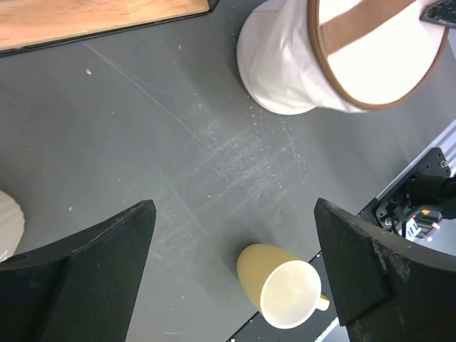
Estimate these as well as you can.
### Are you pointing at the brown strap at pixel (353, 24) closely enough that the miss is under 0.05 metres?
nope

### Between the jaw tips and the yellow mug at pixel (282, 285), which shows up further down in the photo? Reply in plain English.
In the photo, the yellow mug at pixel (282, 285) appears further down.

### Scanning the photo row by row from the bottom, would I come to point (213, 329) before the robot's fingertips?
Yep.

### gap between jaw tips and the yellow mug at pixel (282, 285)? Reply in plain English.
Roughly 0.275 metres.

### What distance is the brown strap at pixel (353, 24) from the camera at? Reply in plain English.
Looks like 0.239 metres.

